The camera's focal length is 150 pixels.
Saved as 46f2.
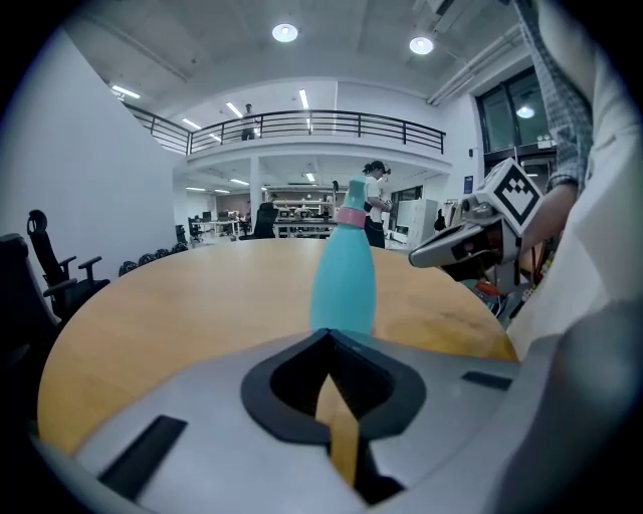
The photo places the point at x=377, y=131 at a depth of 2.91 meters.
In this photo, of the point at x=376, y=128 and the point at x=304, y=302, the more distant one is the point at x=376, y=128.
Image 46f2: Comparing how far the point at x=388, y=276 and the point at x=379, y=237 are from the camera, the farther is the point at x=379, y=237.
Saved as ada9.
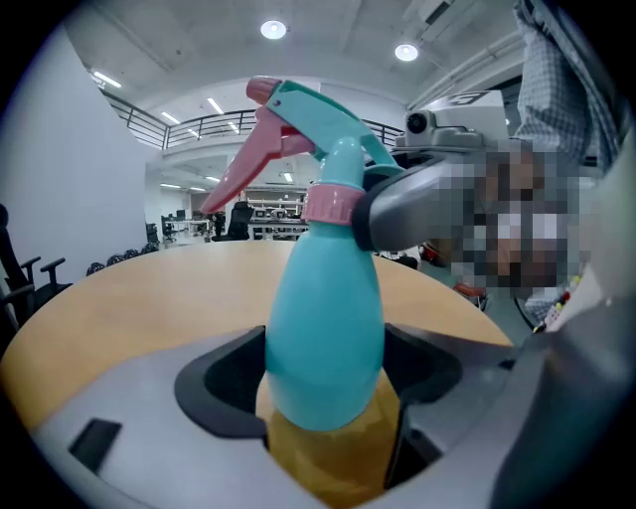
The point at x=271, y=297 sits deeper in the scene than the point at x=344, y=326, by 0.18 meters.
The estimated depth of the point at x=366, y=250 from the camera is 0.06 meters.
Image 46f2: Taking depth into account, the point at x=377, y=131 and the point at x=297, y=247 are 3.98 meters apart.
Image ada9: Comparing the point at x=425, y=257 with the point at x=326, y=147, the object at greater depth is the point at x=425, y=257.
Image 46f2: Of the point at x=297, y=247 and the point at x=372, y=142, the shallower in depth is the point at x=297, y=247.
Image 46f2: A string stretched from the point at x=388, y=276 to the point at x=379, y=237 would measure 1.43 meters.
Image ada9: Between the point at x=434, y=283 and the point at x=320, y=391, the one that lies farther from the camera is the point at x=434, y=283.
